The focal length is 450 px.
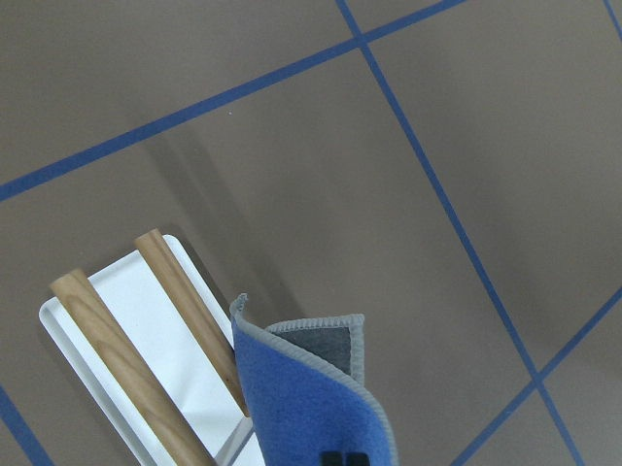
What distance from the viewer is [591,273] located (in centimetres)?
53.5

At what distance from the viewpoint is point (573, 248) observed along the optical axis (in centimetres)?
52.7

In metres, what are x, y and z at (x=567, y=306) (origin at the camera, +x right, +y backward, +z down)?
(0.290, -0.513, 0.080)

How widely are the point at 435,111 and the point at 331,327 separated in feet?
1.163

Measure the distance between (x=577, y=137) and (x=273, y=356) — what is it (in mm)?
543

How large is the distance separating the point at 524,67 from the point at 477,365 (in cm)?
34.6

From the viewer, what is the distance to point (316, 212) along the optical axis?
1.325 feet

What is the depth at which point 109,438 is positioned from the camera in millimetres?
321

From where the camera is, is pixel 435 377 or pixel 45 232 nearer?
pixel 45 232

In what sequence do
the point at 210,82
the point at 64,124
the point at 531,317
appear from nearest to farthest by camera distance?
the point at 64,124, the point at 210,82, the point at 531,317

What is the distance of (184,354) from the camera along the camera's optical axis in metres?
0.346

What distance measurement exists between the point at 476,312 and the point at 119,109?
38.0 centimetres

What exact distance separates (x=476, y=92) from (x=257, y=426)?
1.458 ft

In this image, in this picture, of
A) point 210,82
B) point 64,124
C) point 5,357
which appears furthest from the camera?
point 210,82

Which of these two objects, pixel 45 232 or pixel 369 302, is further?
pixel 369 302

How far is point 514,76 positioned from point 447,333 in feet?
1.009

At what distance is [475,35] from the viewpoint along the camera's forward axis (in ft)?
1.653

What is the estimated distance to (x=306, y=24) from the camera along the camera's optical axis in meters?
0.421

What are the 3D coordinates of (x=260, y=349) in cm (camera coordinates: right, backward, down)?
(-1.8, -16.4, 4.1)

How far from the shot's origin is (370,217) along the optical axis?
425 mm

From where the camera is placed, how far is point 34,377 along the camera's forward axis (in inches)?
12.11

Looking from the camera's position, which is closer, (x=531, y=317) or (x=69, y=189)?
(x=69, y=189)

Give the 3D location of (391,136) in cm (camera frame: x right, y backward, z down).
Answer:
(7.8, -44.5, -9.8)
